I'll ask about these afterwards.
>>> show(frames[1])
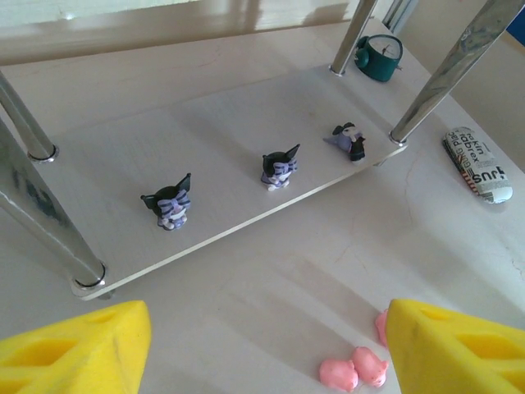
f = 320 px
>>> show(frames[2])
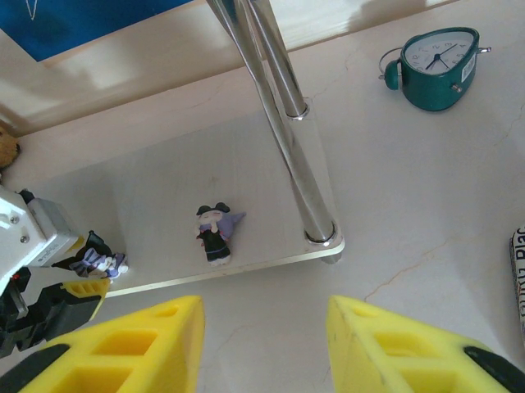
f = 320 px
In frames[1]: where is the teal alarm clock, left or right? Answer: Right.
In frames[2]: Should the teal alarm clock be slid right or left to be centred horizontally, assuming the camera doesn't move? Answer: Left.
